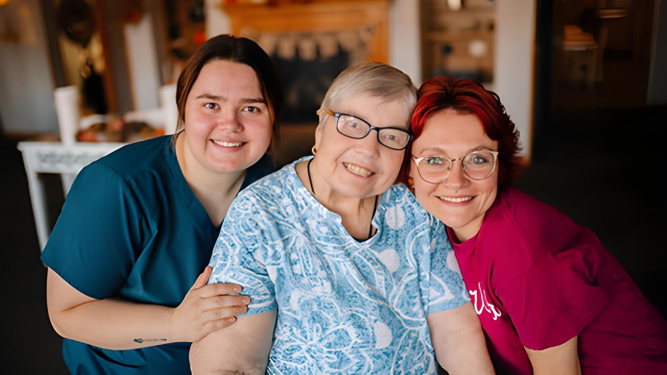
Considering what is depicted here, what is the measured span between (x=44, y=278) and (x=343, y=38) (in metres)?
3.51

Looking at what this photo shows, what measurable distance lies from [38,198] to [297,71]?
3188 mm

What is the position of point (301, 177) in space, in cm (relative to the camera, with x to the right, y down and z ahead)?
(-6, -2, 94)

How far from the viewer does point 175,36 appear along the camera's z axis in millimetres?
4789

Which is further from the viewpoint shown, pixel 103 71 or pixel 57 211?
pixel 103 71

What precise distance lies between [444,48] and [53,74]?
336cm

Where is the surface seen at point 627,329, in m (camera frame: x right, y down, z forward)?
(0.53, 0.26, 0.89)

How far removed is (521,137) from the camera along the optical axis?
3363 mm

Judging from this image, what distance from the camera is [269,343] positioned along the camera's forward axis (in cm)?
90

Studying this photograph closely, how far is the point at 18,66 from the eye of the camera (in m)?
2.97

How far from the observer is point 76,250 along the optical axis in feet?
3.18

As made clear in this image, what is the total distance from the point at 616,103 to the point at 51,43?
3.67 metres

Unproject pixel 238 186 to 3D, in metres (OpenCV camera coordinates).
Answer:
(-0.22, 0.00, 1.15)

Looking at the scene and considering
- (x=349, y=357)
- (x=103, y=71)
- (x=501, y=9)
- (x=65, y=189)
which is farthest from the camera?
(x=103, y=71)

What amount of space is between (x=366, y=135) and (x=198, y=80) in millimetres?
384

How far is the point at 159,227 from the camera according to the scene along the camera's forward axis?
1.02m

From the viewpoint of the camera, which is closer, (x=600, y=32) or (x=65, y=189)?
(x=600, y=32)

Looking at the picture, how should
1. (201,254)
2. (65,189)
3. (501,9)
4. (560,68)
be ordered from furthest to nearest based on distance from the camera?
(501,9), (65,189), (560,68), (201,254)

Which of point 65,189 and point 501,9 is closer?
point 65,189

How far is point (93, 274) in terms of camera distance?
38.7 inches

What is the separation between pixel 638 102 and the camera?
119 cm

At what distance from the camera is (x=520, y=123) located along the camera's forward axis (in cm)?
342

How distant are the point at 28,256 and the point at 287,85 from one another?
3.29 m
